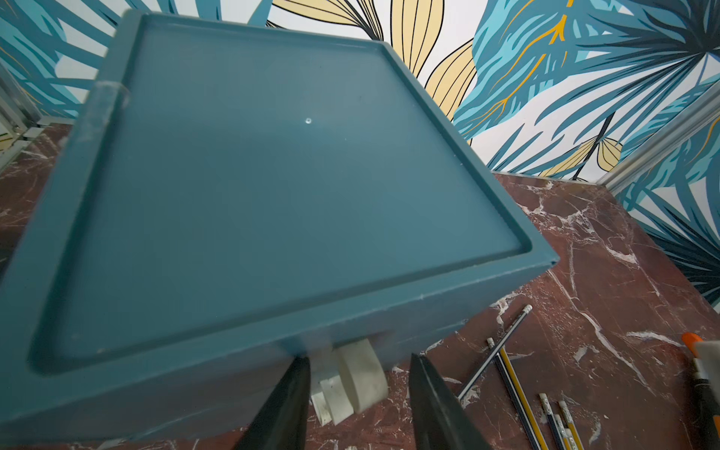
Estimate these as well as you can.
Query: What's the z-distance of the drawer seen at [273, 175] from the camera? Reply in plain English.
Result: The drawer seen at [273, 175] appears at a camera distance of 11.0 cm.
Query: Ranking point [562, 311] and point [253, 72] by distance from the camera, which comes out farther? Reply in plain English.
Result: Seen from the camera, of point [562, 311] and point [253, 72] the further one is point [562, 311].
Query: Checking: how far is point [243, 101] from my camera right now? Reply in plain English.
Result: From the lens, point [243, 101] is about 13.3 cm away.
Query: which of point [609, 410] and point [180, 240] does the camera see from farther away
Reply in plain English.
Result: Of point [609, 410] and point [180, 240], the more distant from the viewpoint is point [609, 410].
